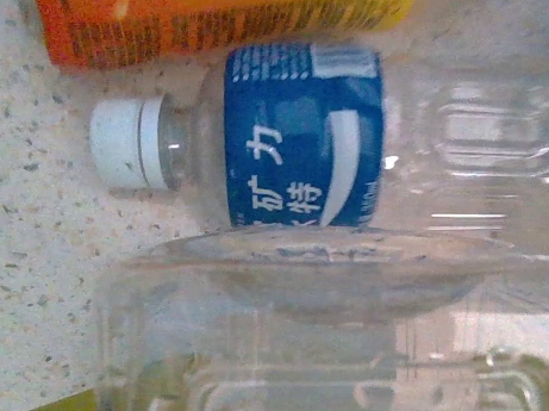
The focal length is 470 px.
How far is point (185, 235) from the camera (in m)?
0.173
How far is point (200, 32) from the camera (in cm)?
14.4
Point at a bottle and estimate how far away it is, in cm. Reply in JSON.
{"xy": [301, 134], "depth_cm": 13.2}
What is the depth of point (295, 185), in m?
0.136
